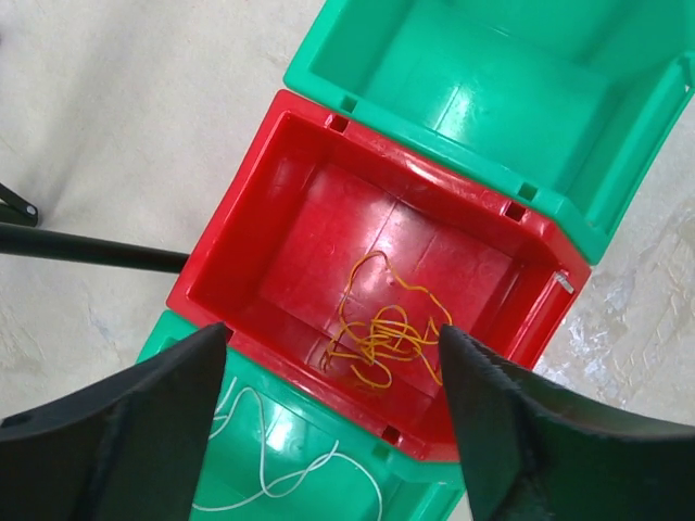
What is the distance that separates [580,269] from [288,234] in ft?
0.555

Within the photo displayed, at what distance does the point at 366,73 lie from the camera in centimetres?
25.8

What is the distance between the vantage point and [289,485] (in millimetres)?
269

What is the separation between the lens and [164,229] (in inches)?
11.46

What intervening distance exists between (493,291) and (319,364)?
112mm

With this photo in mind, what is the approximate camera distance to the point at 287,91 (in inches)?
7.85

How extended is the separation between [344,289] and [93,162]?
8.03 inches

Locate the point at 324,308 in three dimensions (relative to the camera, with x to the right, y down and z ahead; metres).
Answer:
(-0.019, 0.028, 0.269)

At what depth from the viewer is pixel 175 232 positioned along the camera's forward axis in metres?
0.290

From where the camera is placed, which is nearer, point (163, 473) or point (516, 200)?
point (163, 473)

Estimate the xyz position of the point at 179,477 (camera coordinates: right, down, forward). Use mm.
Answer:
(-44, 54, 107)

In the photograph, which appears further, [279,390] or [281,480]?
[281,480]

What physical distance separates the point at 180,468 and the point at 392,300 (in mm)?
173

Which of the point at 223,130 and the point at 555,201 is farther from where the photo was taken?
the point at 223,130

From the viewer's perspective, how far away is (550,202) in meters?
0.180

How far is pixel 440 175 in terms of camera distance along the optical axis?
18.8 cm

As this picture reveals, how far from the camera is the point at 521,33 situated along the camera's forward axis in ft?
0.819

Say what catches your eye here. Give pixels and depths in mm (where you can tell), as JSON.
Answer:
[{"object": "loose orange cable", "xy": [380, 331]}, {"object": "green bin", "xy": [315, 488], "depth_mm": 267}, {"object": "white cable", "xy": [262, 473]}]
